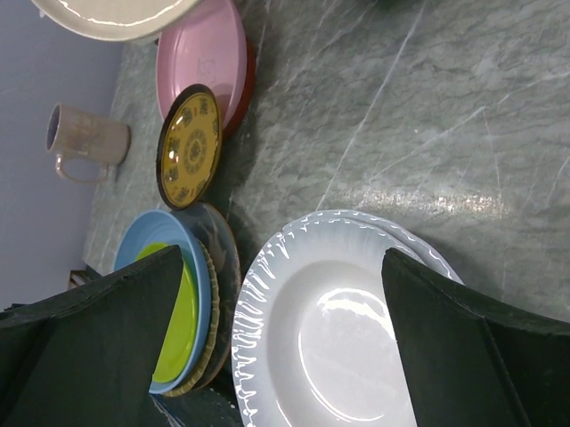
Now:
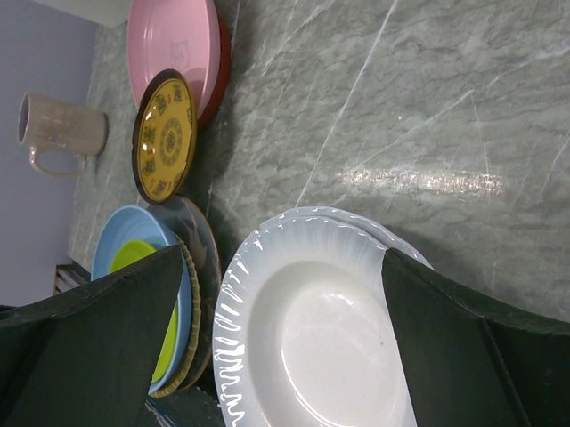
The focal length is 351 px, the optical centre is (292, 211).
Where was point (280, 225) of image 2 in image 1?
[303, 227]
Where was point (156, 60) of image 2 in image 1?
[183, 76]
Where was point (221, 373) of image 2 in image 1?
[239, 370]
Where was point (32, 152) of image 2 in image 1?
[58, 159]
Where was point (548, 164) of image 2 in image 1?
[554, 173]
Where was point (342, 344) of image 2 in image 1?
[359, 341]
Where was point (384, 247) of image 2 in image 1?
[402, 246]
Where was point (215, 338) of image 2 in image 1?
[235, 337]
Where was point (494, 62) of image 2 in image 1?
[504, 82]
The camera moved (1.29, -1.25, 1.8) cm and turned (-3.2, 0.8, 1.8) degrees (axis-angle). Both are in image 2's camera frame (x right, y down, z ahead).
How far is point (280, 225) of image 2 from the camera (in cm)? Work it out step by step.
Match in image 1: (303, 227)
Lens distortion: small
Corrected for the turn = (303, 227) rotated by (3.2, -0.8, -1.8) degrees = (298, 207)
Disparity in x = 298 − 280 = 18 px
Pixels from centre = 298 − 292 = 6 px
Depth = (focal length × move right − pixels from centre × move ahead) ÷ disparity = (351 × 1.29 − 6 × 1.8) ÷ 18 = (452.79 − 10.8) ÷ 18 = 441.99 ÷ 18 = 24.6 cm
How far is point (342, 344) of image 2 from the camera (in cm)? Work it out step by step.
Match in image 1: (359, 341)
Lens distortion: small
Corrected for the turn = (359, 341) rotated by (3.2, -0.8, -1.8) degrees = (356, 317)
Disparity in y = 317 − 344 = -27 px
Pixels from centre = 317 − 211 = 106 px
Depth = (focal length × move down − pixels from centre × move ahead) ÷ disparity = (351 × (-1.25) − 106 × 1.8) ÷ (-27) = (-438.75 − 190.8) ÷ (-27) = -629.55 ÷ (-27) = 23.3 cm
